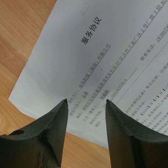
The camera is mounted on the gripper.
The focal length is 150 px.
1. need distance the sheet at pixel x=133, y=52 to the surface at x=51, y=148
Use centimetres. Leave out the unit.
10.9
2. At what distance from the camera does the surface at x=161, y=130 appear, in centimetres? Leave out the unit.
18.5
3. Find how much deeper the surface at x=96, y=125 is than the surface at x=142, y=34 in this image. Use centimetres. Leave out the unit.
4.3
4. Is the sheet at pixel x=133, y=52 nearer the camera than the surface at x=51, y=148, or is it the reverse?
surface at x=51, y=148
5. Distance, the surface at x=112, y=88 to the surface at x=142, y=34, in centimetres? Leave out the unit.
5.9
